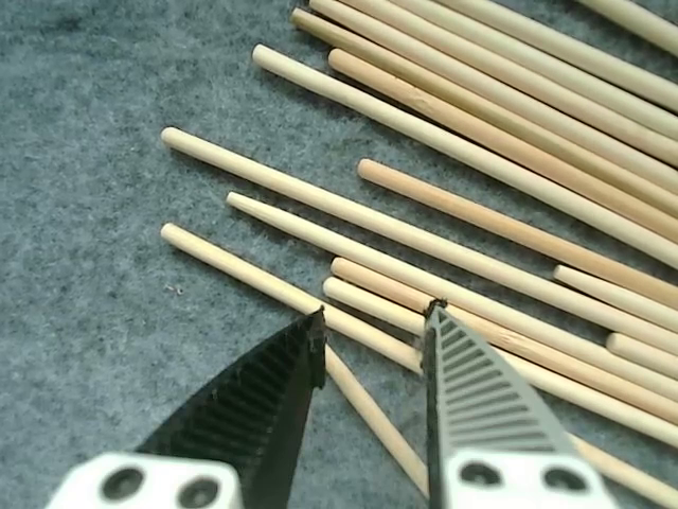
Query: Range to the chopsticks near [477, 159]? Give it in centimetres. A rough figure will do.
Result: 13
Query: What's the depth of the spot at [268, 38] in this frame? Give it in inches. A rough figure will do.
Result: 6
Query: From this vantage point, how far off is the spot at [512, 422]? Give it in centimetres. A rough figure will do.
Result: 8
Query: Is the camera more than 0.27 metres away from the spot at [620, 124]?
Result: no
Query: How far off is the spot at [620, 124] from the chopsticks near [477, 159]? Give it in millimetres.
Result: 38
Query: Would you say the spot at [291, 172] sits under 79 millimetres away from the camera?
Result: no
